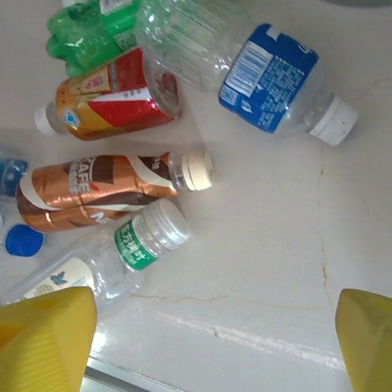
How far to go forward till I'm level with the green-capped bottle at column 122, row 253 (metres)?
0.142 metres.
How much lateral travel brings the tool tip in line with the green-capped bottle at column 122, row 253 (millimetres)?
I'd say 72 millimetres to the left.
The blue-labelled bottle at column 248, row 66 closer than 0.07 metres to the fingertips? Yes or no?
No.
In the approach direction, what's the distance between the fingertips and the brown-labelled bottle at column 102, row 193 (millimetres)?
Around 166 millimetres to go.
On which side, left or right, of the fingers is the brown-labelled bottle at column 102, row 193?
Pretty sure it's left.
